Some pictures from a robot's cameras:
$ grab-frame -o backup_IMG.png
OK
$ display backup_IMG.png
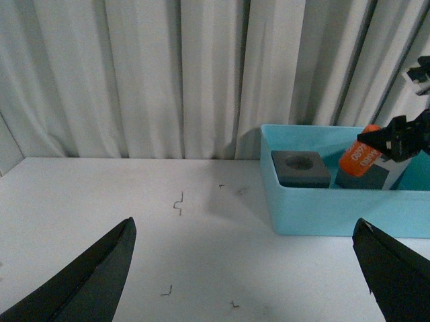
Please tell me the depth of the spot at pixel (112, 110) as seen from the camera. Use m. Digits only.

0.582

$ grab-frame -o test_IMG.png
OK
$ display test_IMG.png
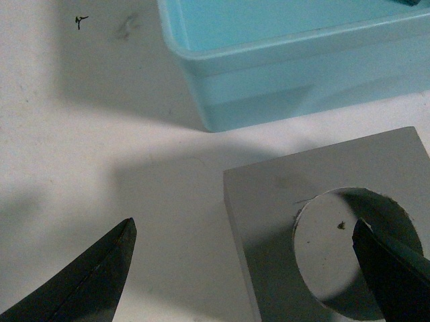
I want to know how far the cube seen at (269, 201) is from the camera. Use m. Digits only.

0.111

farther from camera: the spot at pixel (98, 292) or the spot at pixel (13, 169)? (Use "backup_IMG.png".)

spot at pixel (13, 169)

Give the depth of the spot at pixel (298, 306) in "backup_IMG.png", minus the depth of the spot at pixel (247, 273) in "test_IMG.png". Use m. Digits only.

0.229

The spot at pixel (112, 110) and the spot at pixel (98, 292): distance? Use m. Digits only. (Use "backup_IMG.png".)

0.563

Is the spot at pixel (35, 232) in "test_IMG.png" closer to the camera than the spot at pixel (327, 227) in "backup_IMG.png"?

Yes.

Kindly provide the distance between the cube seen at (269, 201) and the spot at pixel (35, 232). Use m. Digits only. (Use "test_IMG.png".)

0.175

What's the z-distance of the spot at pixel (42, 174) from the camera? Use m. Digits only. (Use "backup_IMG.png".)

0.590

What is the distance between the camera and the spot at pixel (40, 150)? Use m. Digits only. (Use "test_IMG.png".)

0.208

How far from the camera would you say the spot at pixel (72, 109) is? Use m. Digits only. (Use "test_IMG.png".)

0.217

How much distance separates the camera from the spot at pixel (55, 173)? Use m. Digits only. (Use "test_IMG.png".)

0.203

